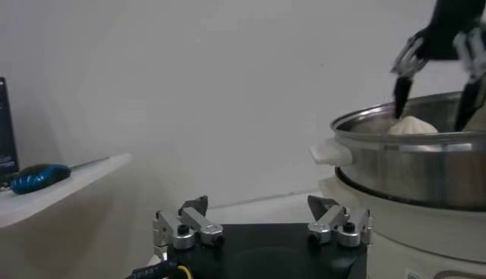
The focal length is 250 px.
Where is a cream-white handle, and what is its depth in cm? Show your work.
Pixel: (331, 154)
Edges: (310, 152), (350, 152)
Span in pixels = 350 - 310 = 40 px
Actual span ≈ 5.4 cm
Depth = focal length * actual span / span in pixels = 250 * 5.4 / 40 = 33.8 cm
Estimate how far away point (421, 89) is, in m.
0.609
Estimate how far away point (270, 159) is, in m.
0.674
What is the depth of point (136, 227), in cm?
73.9
